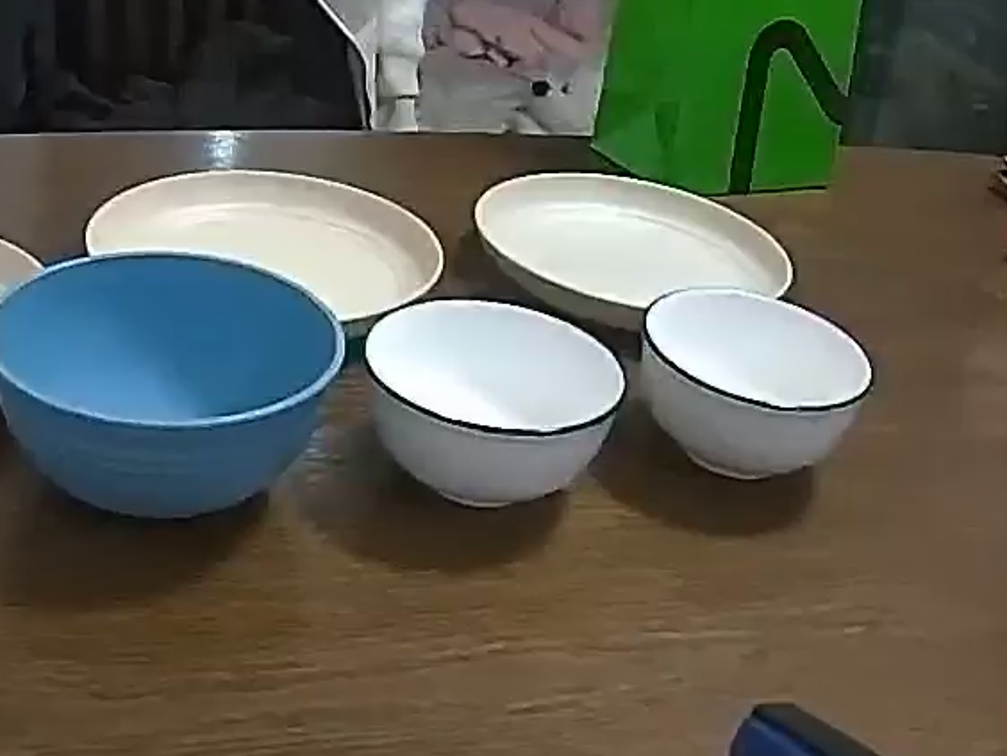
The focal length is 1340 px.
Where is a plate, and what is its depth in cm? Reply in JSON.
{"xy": [599, 249], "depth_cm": 83.4}
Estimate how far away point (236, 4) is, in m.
1.652
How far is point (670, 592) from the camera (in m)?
0.549
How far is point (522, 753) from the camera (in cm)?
46.3
